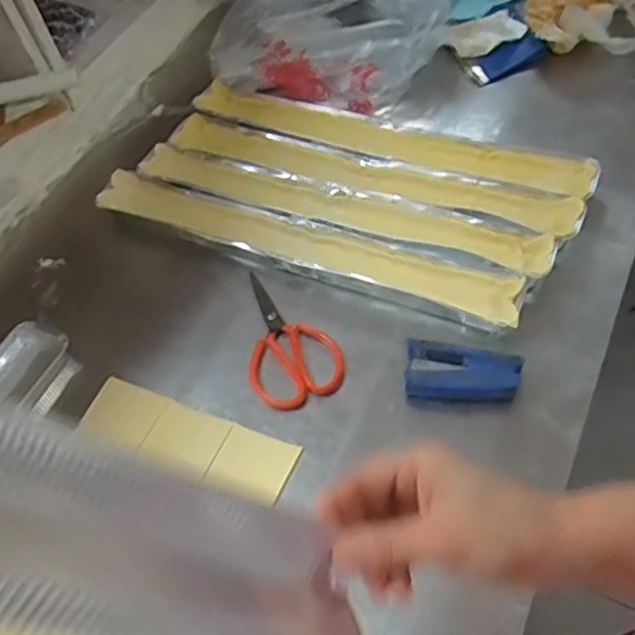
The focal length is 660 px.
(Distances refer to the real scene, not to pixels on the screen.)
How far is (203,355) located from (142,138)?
468 millimetres

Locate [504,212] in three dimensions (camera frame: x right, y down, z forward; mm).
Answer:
(229, -128, 803)

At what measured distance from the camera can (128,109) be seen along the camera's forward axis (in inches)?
41.31

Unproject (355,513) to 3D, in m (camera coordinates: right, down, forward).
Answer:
(0.020, 0.102, 0.343)

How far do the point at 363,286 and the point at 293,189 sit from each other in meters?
0.199

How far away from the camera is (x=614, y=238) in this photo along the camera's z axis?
75.5 cm

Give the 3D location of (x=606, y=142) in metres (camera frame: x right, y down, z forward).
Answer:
(0.367, -0.222, 0.836)

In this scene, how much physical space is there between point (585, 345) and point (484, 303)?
0.115 meters

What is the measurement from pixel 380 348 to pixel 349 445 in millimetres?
123

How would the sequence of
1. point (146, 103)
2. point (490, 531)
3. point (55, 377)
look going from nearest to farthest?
point (490, 531), point (55, 377), point (146, 103)

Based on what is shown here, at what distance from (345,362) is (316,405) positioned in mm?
58

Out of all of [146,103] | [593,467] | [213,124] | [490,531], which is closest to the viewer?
[490,531]

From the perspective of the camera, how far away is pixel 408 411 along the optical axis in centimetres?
67.7

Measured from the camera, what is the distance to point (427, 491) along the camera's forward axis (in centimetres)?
33.5

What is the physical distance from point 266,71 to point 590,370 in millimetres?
627

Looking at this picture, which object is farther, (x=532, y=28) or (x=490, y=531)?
(x=532, y=28)

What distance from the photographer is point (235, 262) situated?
83.6 cm

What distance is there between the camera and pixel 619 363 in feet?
4.973

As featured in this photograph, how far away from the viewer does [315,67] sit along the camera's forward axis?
0.971m

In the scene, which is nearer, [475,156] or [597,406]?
[475,156]

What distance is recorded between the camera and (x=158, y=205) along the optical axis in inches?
34.07

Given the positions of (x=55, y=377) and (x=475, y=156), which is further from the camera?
(x=475, y=156)

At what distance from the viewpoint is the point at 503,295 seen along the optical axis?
2.395ft
